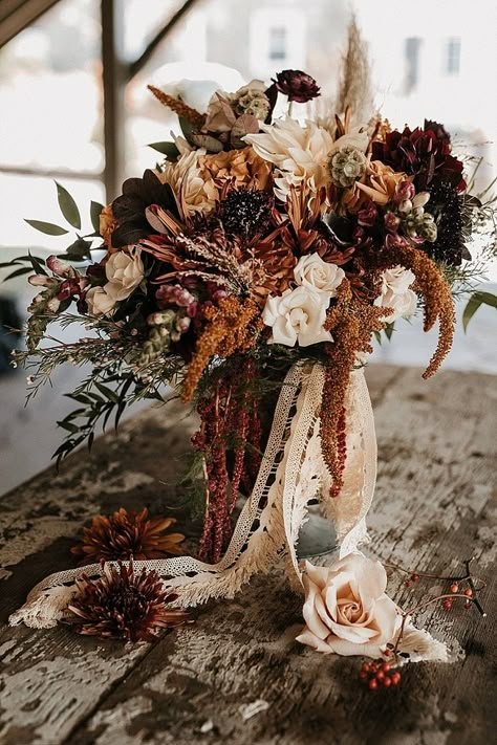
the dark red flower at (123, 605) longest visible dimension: 4.0 inches
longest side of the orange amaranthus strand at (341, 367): 7.4 inches
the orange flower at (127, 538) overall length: 4.4 inches
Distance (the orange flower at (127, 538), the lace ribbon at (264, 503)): 5.4 inches
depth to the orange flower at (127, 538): 47.7 inches
